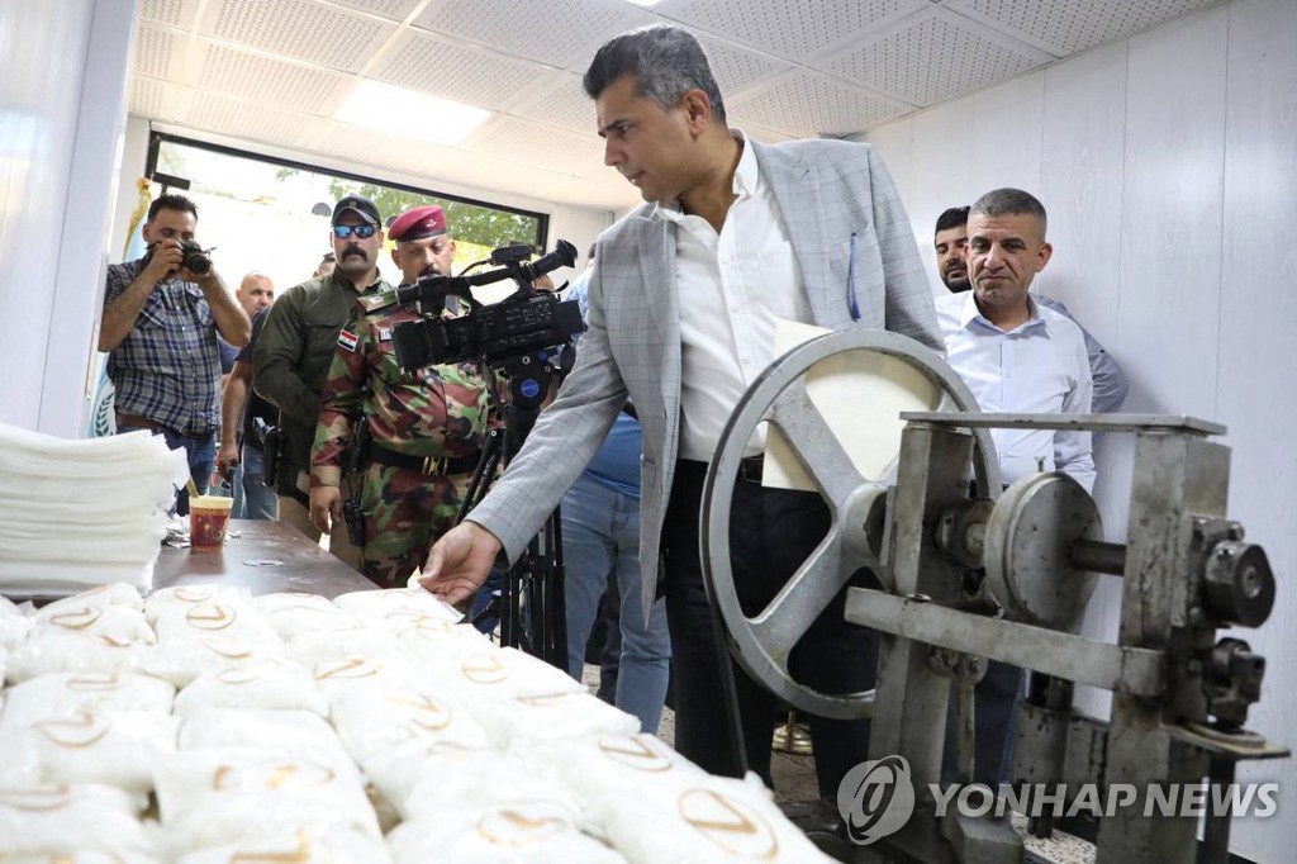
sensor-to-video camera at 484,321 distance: 249cm.
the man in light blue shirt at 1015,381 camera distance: 313cm.
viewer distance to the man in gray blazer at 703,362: 192cm.
